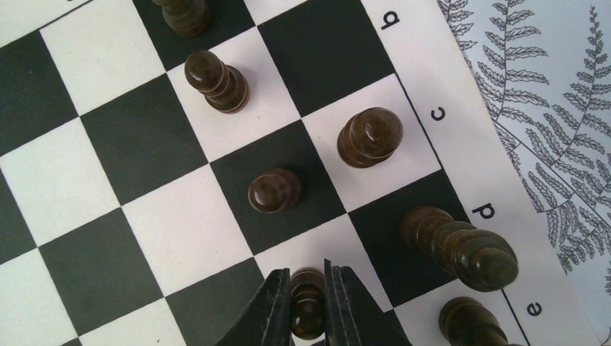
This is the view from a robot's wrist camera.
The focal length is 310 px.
> Depth estimate for the spot at pixel x=161, y=22, please. Report lengths in cm.
11.3 cm
> distance camera the spot at pixel x=110, y=326
Report lengths in cm.
11.4 cm
> Range to the spot at pixel x=137, y=249, in cm?
11.4 cm
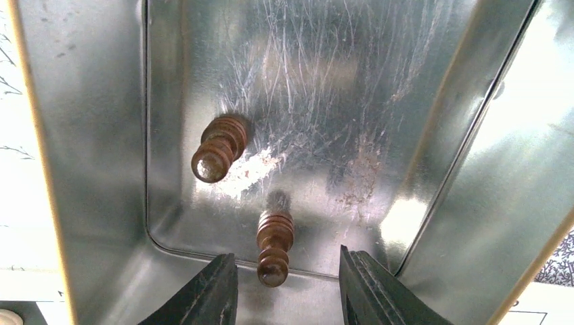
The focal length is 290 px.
> Depth estimate for the spot at pixel x=58, y=203, please. Report lengths in cm.
6.9 cm
> distance camera the spot at pixel x=105, y=191
Report lengths in cm.
8.9 cm
> Range to the spot at pixel x=191, y=292, in cm?
6.7 cm
